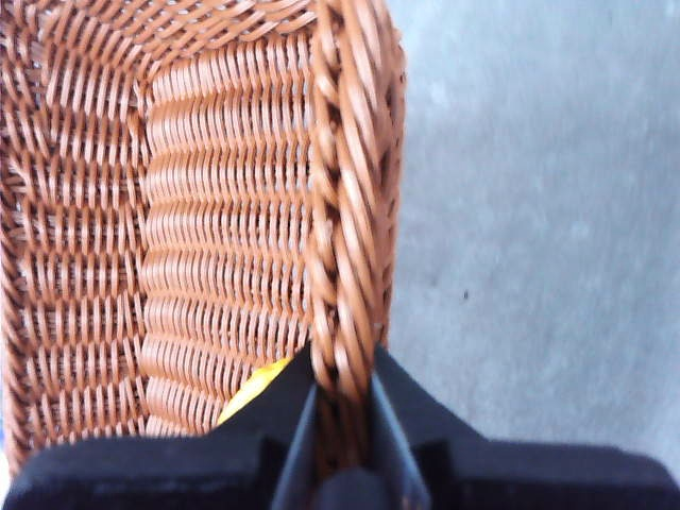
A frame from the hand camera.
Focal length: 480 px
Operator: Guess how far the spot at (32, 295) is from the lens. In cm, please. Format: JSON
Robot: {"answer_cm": 20.1}
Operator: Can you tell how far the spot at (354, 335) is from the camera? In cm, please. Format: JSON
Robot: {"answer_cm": 9.7}
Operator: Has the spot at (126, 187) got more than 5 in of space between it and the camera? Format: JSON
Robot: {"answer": true}
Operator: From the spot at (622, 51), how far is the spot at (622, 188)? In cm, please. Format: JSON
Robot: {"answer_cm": 11.0}
